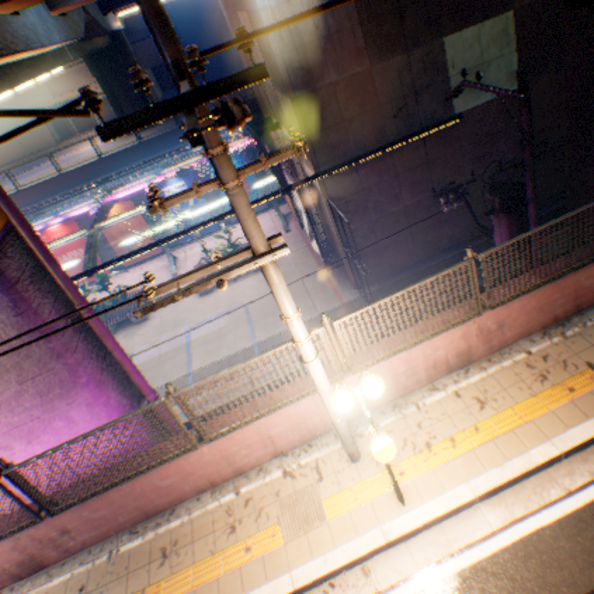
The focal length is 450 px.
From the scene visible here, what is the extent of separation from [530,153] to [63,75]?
149 ft

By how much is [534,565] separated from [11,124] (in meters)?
50.6

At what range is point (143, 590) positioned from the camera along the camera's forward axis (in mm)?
7261

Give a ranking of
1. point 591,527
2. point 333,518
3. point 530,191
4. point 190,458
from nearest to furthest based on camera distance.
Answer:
point 591,527
point 333,518
point 190,458
point 530,191

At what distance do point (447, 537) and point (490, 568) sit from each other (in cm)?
61

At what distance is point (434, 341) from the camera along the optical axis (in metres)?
7.58

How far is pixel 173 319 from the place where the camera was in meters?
23.9

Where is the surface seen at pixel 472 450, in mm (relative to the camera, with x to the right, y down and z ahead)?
(2672, 2260, 7009)

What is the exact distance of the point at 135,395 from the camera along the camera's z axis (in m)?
9.91

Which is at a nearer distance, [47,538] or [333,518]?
[333,518]

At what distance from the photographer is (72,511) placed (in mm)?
7578

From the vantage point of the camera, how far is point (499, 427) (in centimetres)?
711

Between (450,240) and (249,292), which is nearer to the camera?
(450,240)

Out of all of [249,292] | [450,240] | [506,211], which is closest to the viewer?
[506,211]

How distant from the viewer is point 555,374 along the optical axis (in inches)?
292

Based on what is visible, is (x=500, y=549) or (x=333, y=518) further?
(x=333, y=518)

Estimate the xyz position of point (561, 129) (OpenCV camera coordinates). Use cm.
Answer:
(1180, -747, 1870)

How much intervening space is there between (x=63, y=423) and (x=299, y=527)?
469cm

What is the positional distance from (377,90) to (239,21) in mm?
7907

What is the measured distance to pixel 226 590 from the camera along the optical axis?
6838 millimetres

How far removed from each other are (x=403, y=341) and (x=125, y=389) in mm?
5675

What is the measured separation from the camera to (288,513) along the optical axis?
7334 mm

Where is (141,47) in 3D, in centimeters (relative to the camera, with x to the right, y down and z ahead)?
(-1468, -2373, 4054)
